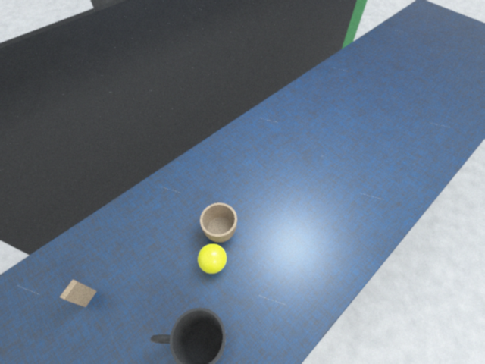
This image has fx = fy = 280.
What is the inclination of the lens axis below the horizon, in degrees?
around 57 degrees
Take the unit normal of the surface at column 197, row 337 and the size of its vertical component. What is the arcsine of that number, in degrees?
around 90 degrees
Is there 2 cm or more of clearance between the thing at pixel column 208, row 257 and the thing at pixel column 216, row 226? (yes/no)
no
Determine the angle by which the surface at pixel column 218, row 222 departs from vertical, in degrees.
around 90 degrees
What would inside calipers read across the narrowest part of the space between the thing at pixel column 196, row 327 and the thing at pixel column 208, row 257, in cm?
around 8 cm
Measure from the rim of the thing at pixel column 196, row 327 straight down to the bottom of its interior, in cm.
around 9 cm
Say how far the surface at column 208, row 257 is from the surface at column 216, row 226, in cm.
around 10 cm
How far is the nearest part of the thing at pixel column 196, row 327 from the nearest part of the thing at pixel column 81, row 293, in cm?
around 16 cm
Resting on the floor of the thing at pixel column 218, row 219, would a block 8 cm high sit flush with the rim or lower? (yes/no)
no
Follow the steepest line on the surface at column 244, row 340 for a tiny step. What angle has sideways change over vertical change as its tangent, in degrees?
around 90 degrees
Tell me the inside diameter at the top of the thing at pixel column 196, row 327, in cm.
around 8 cm
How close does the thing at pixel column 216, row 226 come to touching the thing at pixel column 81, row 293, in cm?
around 23 cm
